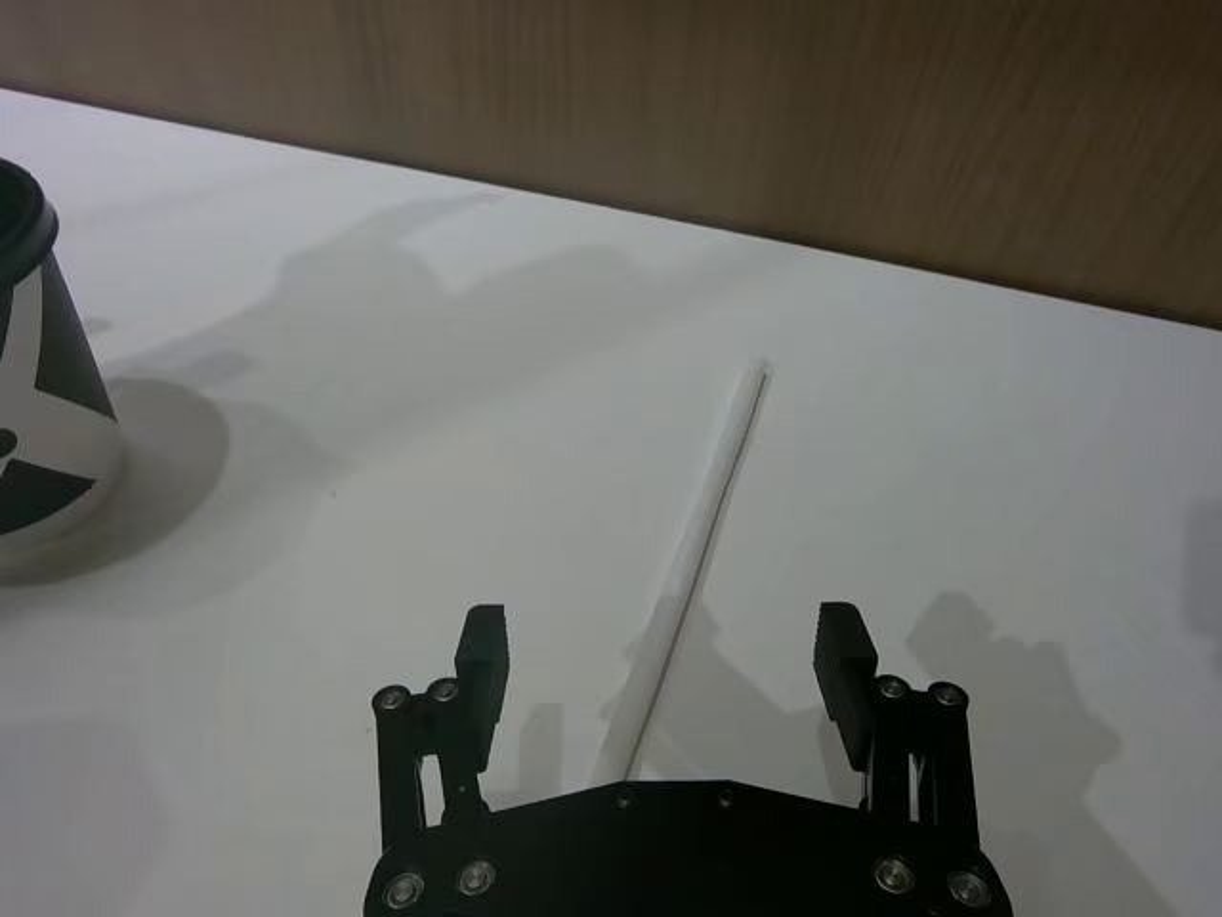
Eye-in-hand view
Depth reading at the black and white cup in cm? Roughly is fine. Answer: 22 cm.
